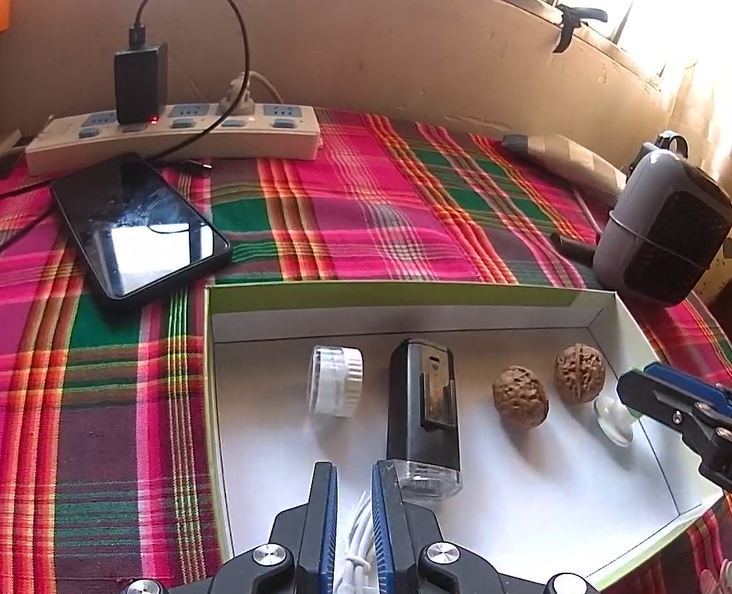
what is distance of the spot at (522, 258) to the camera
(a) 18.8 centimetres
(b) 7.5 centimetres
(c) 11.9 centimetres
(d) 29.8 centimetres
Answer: (d)
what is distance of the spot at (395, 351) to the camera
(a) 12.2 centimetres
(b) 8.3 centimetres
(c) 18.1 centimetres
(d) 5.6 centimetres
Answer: (c)
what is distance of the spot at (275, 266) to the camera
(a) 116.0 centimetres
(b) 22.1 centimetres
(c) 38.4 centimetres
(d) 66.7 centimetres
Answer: (b)
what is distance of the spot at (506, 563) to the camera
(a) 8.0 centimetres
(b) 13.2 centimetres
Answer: (b)
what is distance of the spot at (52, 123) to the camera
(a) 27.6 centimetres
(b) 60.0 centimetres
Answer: (a)
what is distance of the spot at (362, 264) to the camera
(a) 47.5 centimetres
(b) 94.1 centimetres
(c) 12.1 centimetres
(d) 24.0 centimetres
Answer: (d)
